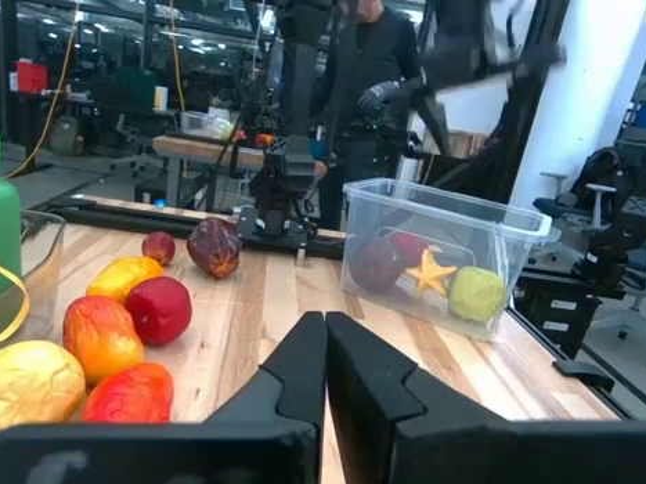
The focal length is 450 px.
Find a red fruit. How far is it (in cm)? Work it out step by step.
Pixel: (157, 302)
Endpoints: (148, 279), (174, 339)
Size in pixels = √((174 − 148)² + (339 − 279)²) = 65 px
Real size ≈ 6.4 cm
Distance = focal length × real size / size in pixels = 450 × 6.4 / 65 = 44.3 cm
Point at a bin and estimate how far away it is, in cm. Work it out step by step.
Pixel: (415, 223)
Endpoints: (347, 238), (517, 277)
Size in pixels = √((517 − 347)² + (277 − 238)²) = 174 px
Real size ≈ 21.5 cm
Distance = focal length × real size / size in pixels = 450 × 21.5 / 174 = 55.6 cm
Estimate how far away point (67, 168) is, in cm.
453.6
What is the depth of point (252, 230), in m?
0.778
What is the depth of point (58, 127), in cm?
452.7
